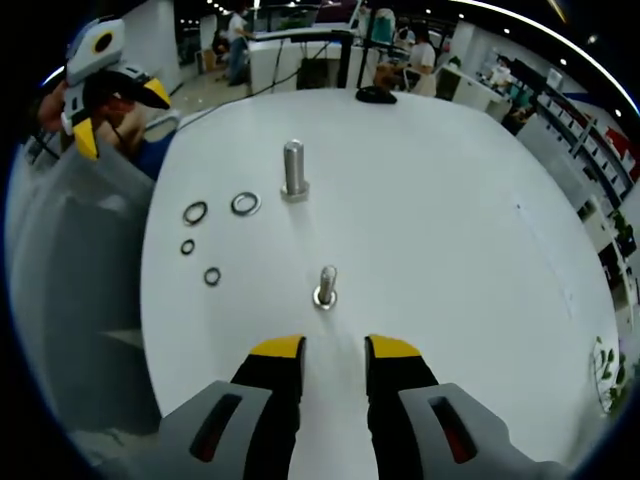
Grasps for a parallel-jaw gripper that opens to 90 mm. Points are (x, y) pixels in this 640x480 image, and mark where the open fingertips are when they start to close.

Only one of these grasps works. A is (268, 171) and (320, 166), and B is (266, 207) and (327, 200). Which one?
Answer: A

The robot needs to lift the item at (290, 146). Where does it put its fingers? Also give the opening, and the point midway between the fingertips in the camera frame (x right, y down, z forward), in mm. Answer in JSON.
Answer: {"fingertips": [[272, 173], [317, 167]], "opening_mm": 46, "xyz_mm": [-33, -74, 203]}

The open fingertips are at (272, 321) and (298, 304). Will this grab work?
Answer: No

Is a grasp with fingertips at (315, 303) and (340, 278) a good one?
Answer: Yes

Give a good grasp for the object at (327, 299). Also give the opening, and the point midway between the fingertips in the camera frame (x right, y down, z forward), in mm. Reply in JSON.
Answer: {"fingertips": [[312, 278], [339, 300]], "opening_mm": 25, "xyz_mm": [-1, 33, 150]}

